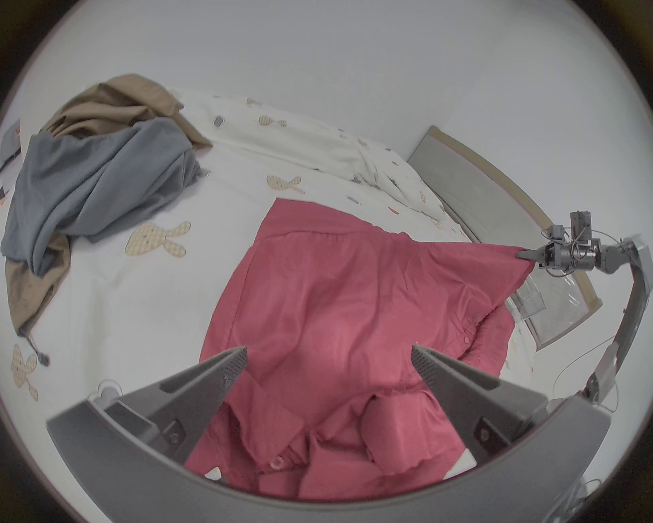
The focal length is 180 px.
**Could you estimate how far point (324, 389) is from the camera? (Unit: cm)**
approximately 14 cm

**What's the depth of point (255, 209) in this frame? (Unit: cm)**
approximately 26 cm

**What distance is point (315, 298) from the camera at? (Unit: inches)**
approximately 6 in

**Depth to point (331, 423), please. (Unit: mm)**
approximately 114 mm

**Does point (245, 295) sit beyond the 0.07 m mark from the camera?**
yep

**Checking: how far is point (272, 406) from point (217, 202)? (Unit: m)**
approximately 0.27 m

